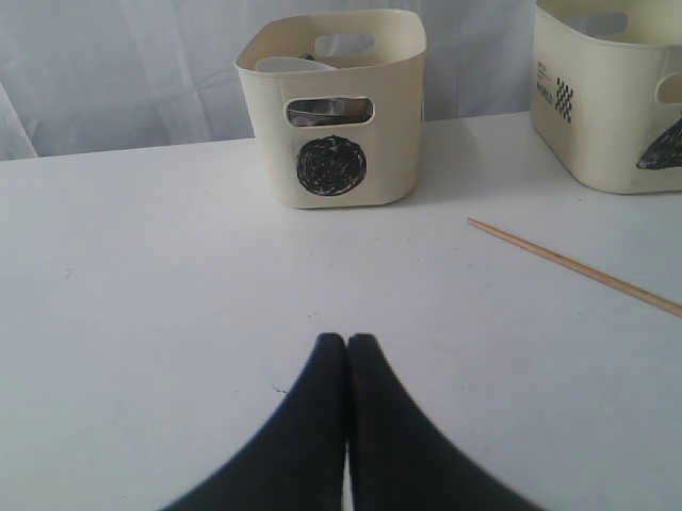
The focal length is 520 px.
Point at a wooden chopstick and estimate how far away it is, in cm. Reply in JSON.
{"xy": [621, 286], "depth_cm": 39.2}
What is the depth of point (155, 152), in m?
0.706
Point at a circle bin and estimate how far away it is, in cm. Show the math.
Position in the image: (360, 162)
Edge pixels: (249, 115), (421, 104)
Span in the image = sqrt((421 - 249)**2 + (115 - 104)**2) = 172 px
Physical span ~ 15.7 cm
Distance = focal length * physical span / span in the image = 520 * 15.7 / 172 = 47.5 cm
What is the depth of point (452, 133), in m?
0.672
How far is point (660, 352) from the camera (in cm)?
33.5
